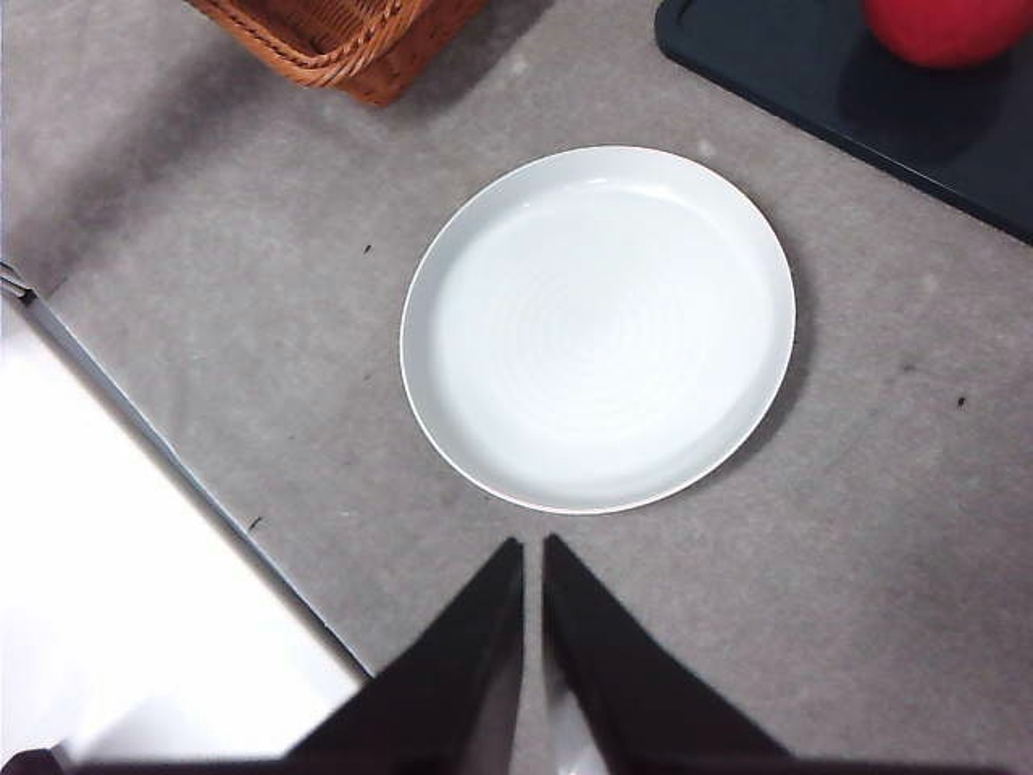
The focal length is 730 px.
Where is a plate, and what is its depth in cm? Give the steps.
Pixel: (598, 323)
Edge pixels: (401, 330), (794, 330)
Apparent size = 794 - 401 = 393 px
True size ≈ 18.7 cm
Distance = focal length × true size / apparent size = 730 × 18.7 / 393 = 34.7 cm
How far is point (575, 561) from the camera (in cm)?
11.2
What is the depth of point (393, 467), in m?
0.36
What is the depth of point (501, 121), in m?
0.41
